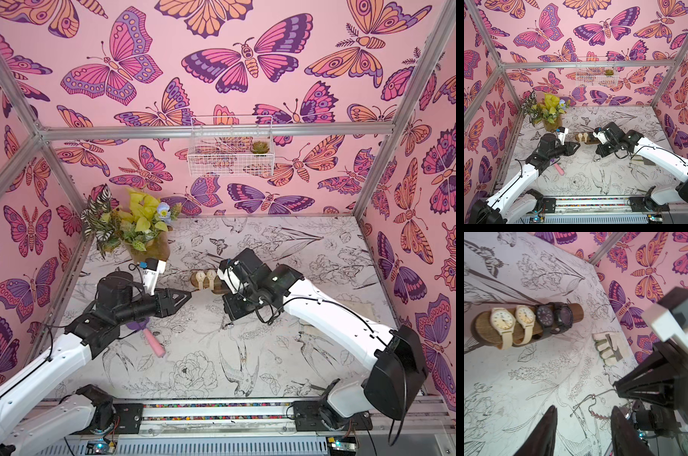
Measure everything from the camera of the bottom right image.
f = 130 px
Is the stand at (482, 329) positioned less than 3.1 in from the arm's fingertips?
No

